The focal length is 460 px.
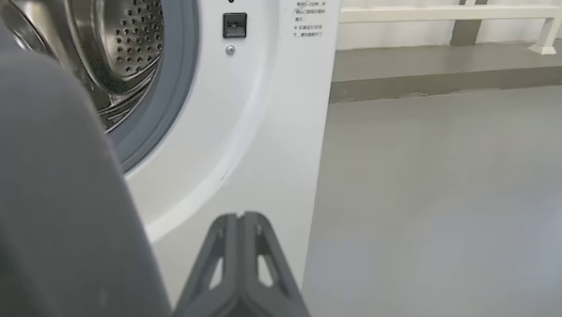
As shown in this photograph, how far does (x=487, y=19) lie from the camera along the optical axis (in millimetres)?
1629

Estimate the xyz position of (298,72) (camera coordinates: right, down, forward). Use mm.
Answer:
(16, -78, 428)

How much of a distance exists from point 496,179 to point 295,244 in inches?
28.10

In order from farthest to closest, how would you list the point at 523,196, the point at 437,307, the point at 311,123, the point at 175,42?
the point at 523,196
the point at 437,307
the point at 311,123
the point at 175,42

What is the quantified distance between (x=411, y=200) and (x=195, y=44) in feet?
2.34

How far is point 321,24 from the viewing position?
40.9 cm

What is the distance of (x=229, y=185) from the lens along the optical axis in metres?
0.47

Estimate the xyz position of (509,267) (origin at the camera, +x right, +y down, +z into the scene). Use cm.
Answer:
(40.2, 19.2, 84.3)

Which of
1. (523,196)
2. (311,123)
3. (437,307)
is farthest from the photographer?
(523,196)

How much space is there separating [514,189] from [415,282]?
410mm

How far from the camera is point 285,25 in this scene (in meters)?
0.40

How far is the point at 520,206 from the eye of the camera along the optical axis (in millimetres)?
998

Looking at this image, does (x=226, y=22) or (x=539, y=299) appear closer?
(x=226, y=22)

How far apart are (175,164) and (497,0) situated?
1484 mm

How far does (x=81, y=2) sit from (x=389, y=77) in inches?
38.93

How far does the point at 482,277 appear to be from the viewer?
32.18 inches

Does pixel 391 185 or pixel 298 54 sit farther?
pixel 391 185

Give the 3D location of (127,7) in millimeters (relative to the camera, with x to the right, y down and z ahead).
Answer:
(-222, -218, 659)

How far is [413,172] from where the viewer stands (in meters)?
1.08

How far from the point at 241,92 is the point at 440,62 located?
4.098 ft

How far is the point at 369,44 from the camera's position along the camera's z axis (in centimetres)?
157.0

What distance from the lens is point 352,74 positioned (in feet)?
4.61

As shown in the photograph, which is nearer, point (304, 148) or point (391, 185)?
point (304, 148)
